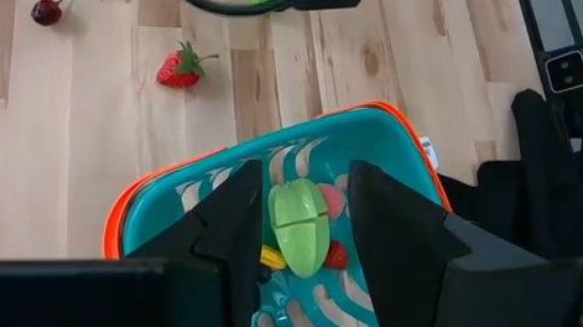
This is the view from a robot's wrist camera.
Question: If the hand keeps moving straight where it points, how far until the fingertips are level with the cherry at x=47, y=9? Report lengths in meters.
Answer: about 0.231m

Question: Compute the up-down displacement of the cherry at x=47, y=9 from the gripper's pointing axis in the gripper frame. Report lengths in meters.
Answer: up: 0.023m

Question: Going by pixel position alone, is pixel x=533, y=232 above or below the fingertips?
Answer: below

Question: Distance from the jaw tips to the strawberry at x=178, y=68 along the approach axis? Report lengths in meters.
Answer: about 0.224m

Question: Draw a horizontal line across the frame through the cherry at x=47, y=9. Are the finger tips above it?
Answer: no

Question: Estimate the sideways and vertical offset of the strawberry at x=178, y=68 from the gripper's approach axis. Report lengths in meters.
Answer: left: 0.091m, then down: 0.024m

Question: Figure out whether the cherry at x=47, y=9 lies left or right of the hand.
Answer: left

